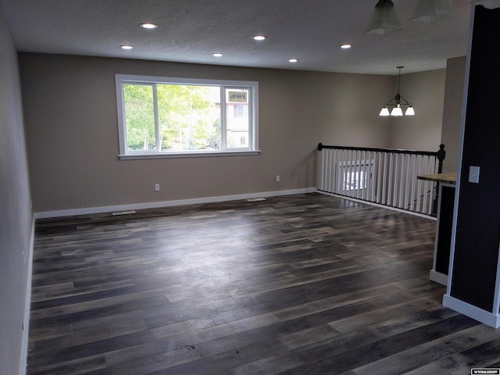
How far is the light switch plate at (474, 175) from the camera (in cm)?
264.8
